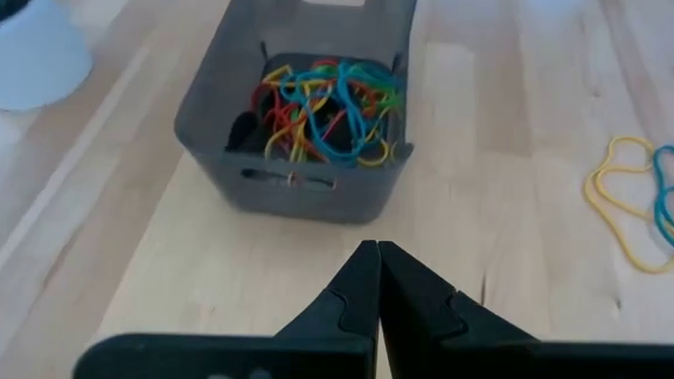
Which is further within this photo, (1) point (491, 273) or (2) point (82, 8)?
(2) point (82, 8)

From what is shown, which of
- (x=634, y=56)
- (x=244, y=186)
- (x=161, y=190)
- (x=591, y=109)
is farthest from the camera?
(x=634, y=56)

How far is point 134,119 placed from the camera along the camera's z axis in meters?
0.32

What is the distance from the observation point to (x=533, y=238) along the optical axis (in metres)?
0.27

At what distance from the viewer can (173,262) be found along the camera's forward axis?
25.5 centimetres

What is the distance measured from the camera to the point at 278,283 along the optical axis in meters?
0.25

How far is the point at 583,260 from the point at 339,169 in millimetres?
189

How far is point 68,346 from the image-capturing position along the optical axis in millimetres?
225

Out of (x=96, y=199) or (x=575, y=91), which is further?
(x=575, y=91)

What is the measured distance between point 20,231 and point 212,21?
26.2 cm

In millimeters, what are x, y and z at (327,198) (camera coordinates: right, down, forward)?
(-6, 6, 236)

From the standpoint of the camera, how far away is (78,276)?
0.25m

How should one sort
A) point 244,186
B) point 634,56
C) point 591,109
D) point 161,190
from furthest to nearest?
point 634,56 → point 591,109 → point 161,190 → point 244,186

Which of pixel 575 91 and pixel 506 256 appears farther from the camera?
pixel 575 91

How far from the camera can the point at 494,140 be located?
31.8cm

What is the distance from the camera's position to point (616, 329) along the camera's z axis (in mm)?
238

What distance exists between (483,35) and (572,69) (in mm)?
92

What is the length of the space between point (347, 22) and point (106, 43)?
0.798 feet

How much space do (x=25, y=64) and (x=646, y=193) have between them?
49.9 cm

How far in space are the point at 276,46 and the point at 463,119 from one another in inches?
7.22

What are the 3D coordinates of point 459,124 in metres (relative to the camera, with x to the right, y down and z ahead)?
(0.105, -0.056, 0.327)

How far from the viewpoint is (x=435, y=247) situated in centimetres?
26.5

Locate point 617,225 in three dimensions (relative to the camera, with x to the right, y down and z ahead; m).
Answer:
(0.205, 0.026, 0.278)
